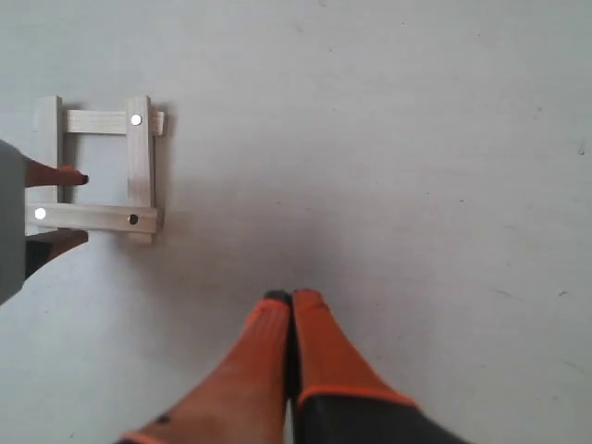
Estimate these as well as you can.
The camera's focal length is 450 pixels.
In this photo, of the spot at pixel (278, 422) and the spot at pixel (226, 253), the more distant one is the spot at pixel (226, 253).
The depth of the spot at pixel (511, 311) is 11 inches.
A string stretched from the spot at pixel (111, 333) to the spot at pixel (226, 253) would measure 4 inches.
